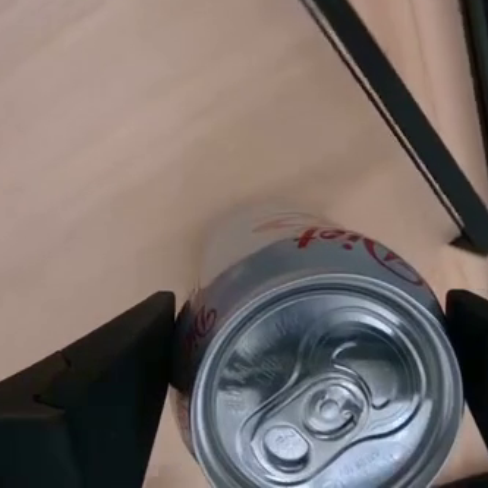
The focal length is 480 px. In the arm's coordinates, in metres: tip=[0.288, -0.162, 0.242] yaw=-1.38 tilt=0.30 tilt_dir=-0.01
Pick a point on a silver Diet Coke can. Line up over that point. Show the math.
Silver Diet Coke can: at (318, 356)
Where the gripper would land: (317, 308)
Error right in the picture ≈ -0.002 m
Error up in the picture ≈ -0.006 m
Picture right, in the arm's axes = (cos(yaw), sin(yaw)) = (cos(-1.38), sin(-1.38)) = (0.190, -0.982)
Picture up, in the arm's axes = (-sin(yaw), cos(yaw)) = (0.982, 0.190)
Move = error right × picture right + error up × picture up = -0.002 × (0.190, -0.982) + (-0.006) × (0.982, 0.190) = (-0.006, 0.001) m
Target = tip + move = (0.288, -0.162) + (-0.006, 0.001) = (0.282, -0.161) m
Distance to move = √((-0.006)² + 0.001²) = 0.006 m
Lined up before the move (within 0.02 m)? 0.006 < 0.02, so yes
